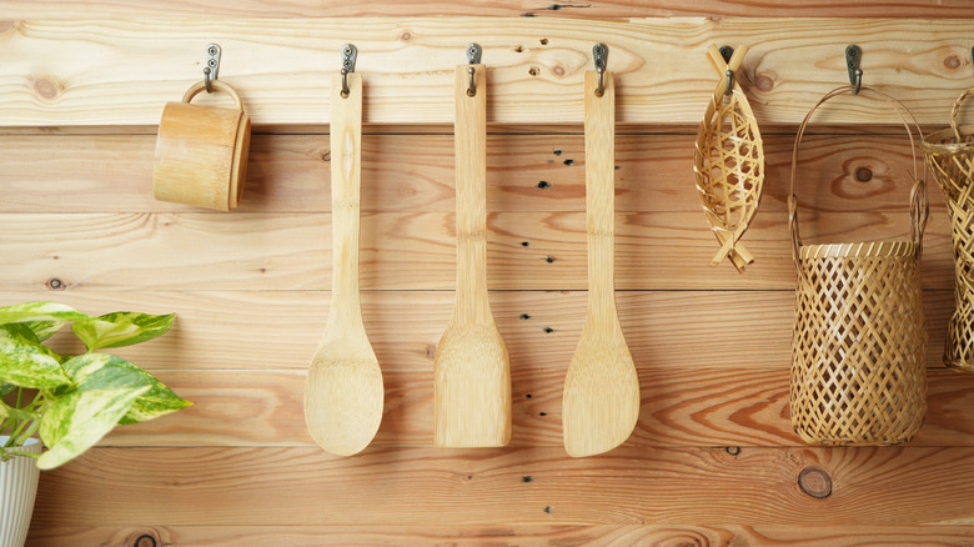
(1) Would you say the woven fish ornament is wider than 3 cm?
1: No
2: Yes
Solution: 2
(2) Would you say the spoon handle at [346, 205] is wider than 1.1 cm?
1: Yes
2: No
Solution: 1
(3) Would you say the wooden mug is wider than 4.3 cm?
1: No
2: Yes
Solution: 2
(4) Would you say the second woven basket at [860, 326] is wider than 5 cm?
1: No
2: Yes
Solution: 2
